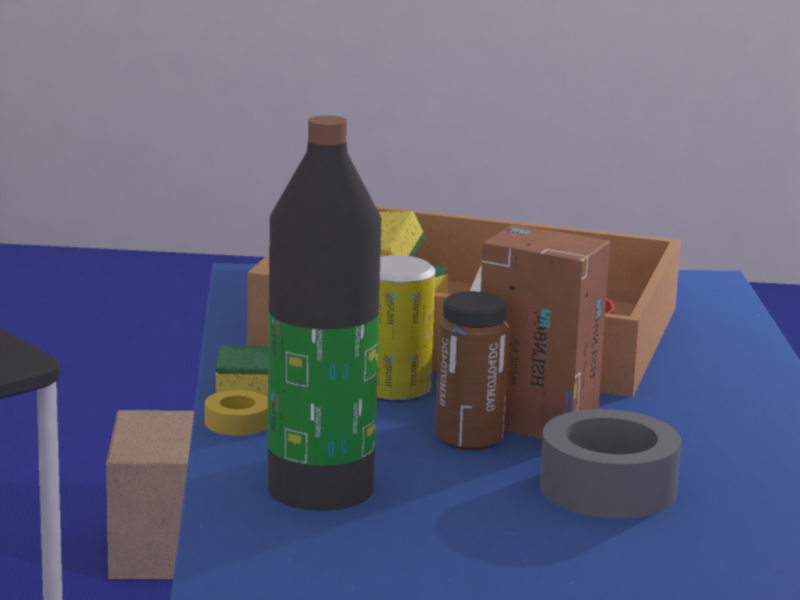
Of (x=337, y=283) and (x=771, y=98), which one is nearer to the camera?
(x=337, y=283)

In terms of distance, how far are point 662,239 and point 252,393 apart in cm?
51.3

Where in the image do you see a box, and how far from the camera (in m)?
[549, 321], 1.717 m

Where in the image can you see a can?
[405, 328]

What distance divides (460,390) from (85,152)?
321.9 centimetres

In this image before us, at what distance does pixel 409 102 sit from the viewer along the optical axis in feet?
15.398

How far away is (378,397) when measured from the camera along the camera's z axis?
1.822m

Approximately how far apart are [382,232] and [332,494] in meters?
0.471

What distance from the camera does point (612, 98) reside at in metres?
4.656

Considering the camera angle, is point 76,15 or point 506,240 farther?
point 76,15

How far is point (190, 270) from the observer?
4.731 metres

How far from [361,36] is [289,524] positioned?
3170mm

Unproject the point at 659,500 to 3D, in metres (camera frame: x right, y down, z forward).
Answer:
(0.210, 0.162, 1.617)

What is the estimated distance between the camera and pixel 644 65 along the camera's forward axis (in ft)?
15.173

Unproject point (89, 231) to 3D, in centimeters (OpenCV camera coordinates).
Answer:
(-75.4, -16.6, 485.6)

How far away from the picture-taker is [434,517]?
62.96 inches

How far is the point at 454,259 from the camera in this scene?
2.133 m

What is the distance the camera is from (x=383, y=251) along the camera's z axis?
199.2 cm

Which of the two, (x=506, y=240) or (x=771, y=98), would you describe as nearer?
(x=506, y=240)
